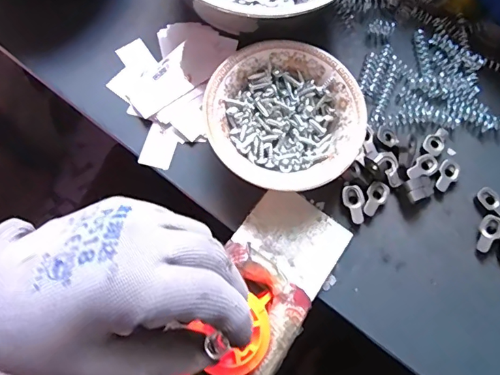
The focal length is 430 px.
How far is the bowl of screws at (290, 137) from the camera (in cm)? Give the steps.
Edge pixels: (203, 116), (367, 116)
True size: about 13.3 cm
Size in pixels = 367 - 203 = 164 px
Distance from the camera = focal length * true size / size in pixels = 430 * 13.3 / 164 = 34.9 cm
